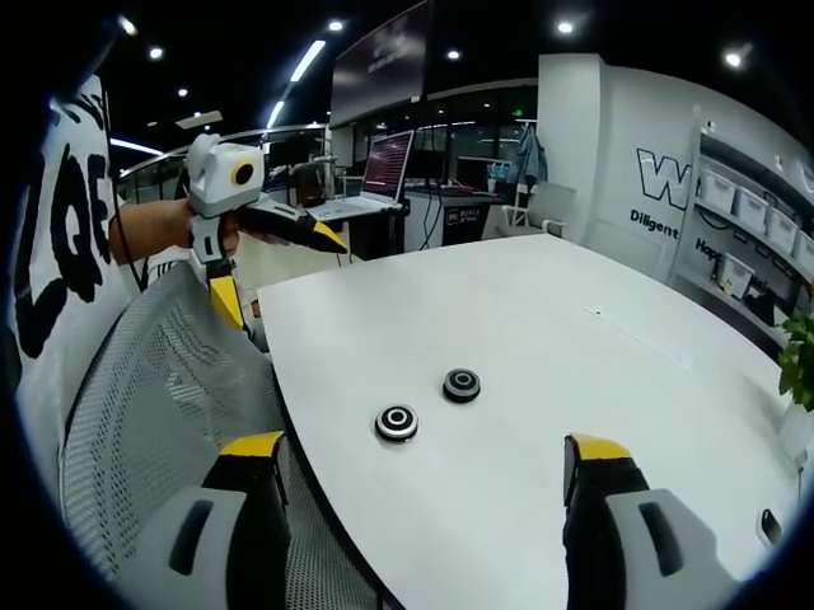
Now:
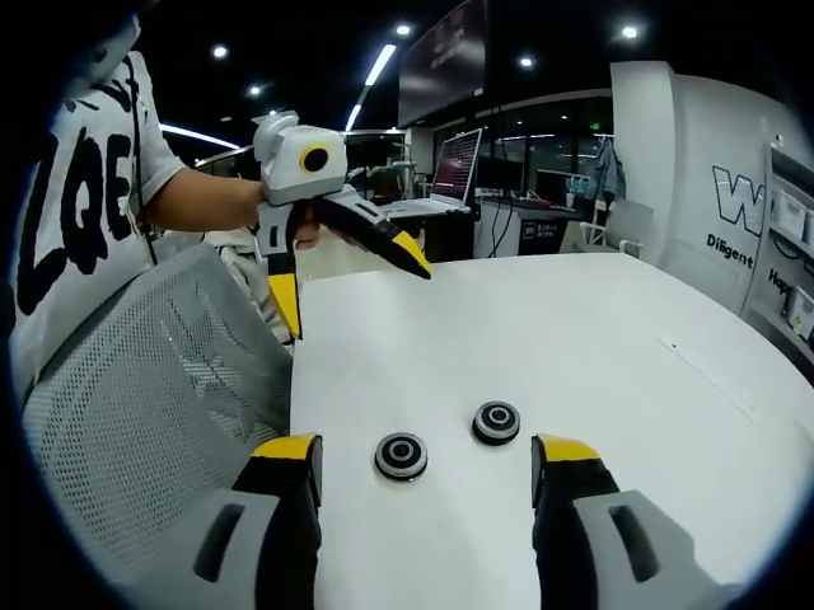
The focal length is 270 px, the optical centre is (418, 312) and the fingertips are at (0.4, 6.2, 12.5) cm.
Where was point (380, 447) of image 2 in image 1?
[379, 417]
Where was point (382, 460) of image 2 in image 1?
[383, 426]
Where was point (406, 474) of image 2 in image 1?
[404, 435]
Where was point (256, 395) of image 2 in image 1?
[245, 401]
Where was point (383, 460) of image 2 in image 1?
[384, 426]
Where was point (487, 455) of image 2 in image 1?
[459, 411]
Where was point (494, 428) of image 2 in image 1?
[461, 389]
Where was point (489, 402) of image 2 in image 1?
[453, 370]
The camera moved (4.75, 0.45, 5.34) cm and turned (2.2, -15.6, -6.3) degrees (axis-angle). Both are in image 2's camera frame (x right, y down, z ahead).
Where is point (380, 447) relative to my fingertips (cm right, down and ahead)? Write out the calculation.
In image 1: (379, 417)
Lens distortion: small
With the camera's turn undone = (379, 417) rotated by (-2.2, 15.6, 6.3) degrees = (441, 427)
Disparity in x = 441 - 380 = 61 px
Pixels from centre = 441 - 418 = 23 px
Depth = (focal length × move right - pixels from centre × move ahead) / disparity = (270 × 4.75 - 23 × 5.34) / 61 = (1282.5 - 122.82) / 61 = 1159.68 / 61 = 19.0 cm
Right of the camera ≈ -3.0 cm
Down from the camera ≈ 10.6 cm
From the fingertips = (right, down, depth) - fingertips = (-3.0, 10.6, 19.0) - (0.4, 6.2, 12.5) = (-3.4, 4.4, 6.5) cm
Would closing now pinch that exact spot? no
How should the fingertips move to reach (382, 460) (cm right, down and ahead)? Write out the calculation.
In image 1: (383, 426)
Lens distortion: large, but it mostly cancels out here
With the camera's turn undone = (383, 426) rotated by (-2.2, 15.6, 6.3) degrees = (444, 437)
Disparity in x = 444 - 382 = 62 px
Pixels from centre = 444 - 418 = 26 px
Depth = (focal length × move right - pixels from centre × move ahead) / disparity = (270 × 4.75 - 26 × 5.34) / 62 = (1282.5 - 138.84) / 62 = 1143.66 / 62 = 18.4 cm
Right of the camera ≈ -2.8 cm
Down from the camera ≈ 11.5 cm
From the fingertips = (right, down, depth) - fingertips = (-2.8, 11.5, 18.4) - (0.4, 6.2, 12.5) = (-3.2, 5.3, 5.9) cm
Would closing now pinch that exact spot? no
